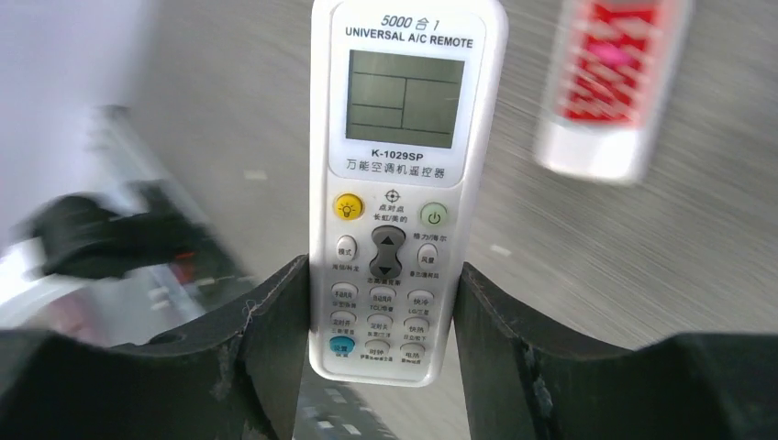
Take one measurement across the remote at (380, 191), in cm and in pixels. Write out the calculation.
Actual size ≈ 4.8 cm
Opposite edges: (310, 190), (476, 193)
Size in the image = √((476 - 310)² + (193 - 190)²) = 166 px
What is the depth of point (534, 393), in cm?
6.4
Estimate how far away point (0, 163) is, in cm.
59.5
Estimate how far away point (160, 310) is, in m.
0.571
